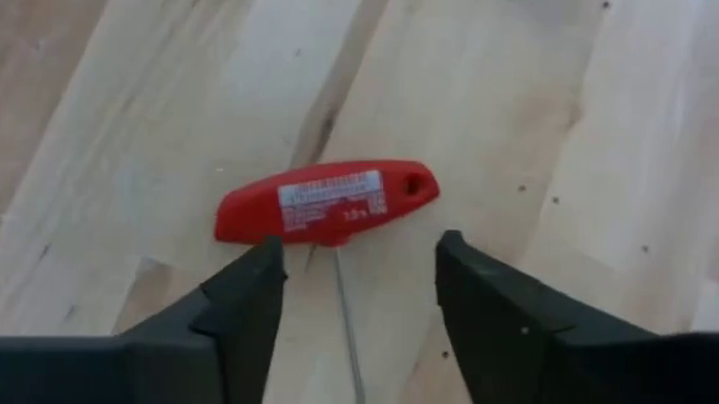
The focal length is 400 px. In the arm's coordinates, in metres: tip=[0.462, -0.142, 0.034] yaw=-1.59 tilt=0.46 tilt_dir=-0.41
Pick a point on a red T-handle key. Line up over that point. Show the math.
Red T-handle key: at (326, 205)
Where the gripper would land: (338, 246)
Error right in the picture: about -0.006 m
Error up in the picture: about 0.014 m
Picture right, in the arm's axes = (cos(yaw), sin(yaw)) = (cos(-1.59), sin(-1.59)) = (-0.019, -1.000)
Picture up, in the arm's axes = (-sin(yaw), cos(yaw)) = (1.000, -0.019)
Move = error right * picture right + error up * picture up = -0.006 * (-0.019, -1.000) + 0.014 * (1.000, -0.019) = (0.014, 0.006) m
Goal = tip + move = (0.462, -0.142) + (0.014, 0.006) = (0.476, -0.136) m
Distance to move = sqrt(0.014^2 + 0.006^2) = 0.015 m
Lined up to begin with (within 0.02 m)? 0.015 < 0.02, so yes
